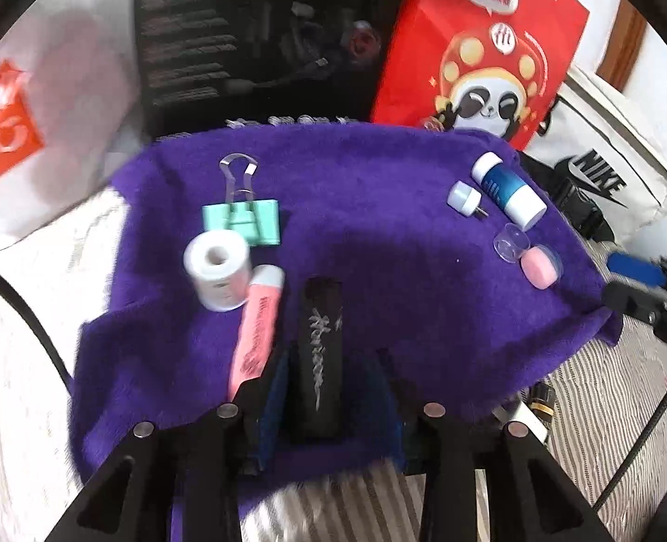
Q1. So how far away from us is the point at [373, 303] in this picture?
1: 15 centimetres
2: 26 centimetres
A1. 1

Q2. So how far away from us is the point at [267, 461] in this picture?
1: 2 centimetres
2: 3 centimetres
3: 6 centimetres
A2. 3

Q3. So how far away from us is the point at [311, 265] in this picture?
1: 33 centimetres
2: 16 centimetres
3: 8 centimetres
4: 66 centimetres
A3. 2

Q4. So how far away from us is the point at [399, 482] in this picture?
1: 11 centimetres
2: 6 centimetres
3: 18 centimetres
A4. 1

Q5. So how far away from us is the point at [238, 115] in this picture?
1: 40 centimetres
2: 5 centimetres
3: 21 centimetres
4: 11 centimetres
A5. 3

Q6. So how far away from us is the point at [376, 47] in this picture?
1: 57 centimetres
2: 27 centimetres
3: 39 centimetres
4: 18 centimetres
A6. 4

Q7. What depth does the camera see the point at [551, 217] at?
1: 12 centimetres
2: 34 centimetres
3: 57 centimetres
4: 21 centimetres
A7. 4

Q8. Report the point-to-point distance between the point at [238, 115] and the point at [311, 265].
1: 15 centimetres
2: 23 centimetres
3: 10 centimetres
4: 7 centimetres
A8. 1

